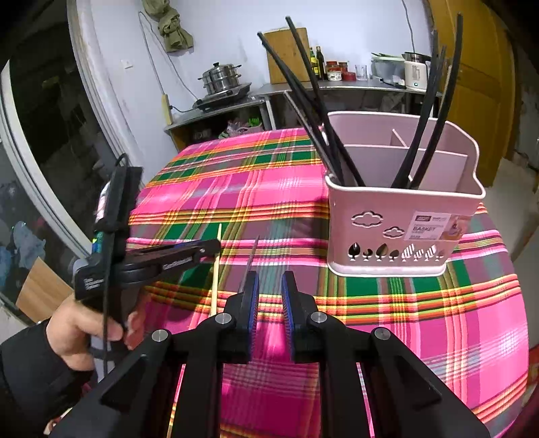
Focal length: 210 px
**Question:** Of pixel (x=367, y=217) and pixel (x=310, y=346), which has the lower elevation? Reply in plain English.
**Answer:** Of pixel (x=367, y=217) and pixel (x=310, y=346), pixel (x=367, y=217) is lower.

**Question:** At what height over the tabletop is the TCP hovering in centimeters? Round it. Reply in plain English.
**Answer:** The fingertips are 8 centimeters off the tabletop.

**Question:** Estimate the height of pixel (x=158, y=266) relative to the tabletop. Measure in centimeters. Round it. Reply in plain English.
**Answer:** Pixel (x=158, y=266) is 9 centimeters above the tabletop.

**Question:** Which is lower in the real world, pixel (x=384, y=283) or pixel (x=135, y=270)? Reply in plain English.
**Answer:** Of pixel (x=384, y=283) and pixel (x=135, y=270), pixel (x=384, y=283) is lower.

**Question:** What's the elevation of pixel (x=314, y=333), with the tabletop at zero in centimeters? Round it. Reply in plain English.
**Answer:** Measured up from the tabletop, pixel (x=314, y=333) is at 11 centimeters.

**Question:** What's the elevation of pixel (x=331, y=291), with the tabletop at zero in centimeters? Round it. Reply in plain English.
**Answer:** Pixel (x=331, y=291) is 0 centimeters above the tabletop.

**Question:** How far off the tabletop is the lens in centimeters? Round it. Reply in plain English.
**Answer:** The lens's height over the tabletop is 20 centimeters.

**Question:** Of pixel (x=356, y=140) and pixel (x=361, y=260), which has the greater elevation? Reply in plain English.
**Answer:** Of pixel (x=356, y=140) and pixel (x=361, y=260), pixel (x=356, y=140) is higher.

